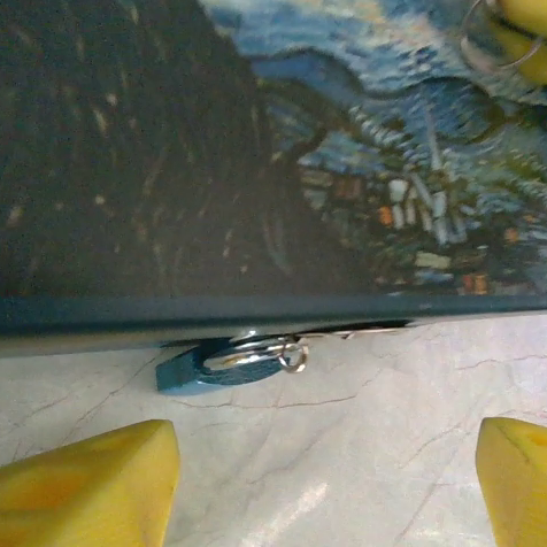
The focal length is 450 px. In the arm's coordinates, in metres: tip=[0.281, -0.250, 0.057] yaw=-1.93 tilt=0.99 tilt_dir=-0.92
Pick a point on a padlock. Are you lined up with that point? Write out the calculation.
Padlock: pixel (209, 366)
Spot straight below the gripper: (235, 440)
Error right in the picture ≈ -0.018 m
Error up in the picture ≈ 0.017 m
Picture right, in the arm's axes = (cos(yaw), sin(yaw)) = (cos(-1.93), sin(-1.93)) = (-0.352, -0.936)
Picture up, in the arm's axes = (-sin(yaw), cos(yaw)) = (0.936, -0.352)
Move = error right * picture right + error up * picture up = -0.018 * (-0.352, -0.936) + 0.017 * (0.936, -0.352) = (0.022, 0.011) m
Target = tip + move = (0.281, -0.250) + (0.022, 0.011) = (0.303, -0.239) m
Length of the move = sqrt(0.022^2 + 0.011^2) = 0.025 m
Lined up (within 0.02 m)? 0.025 >= 0.02, so no
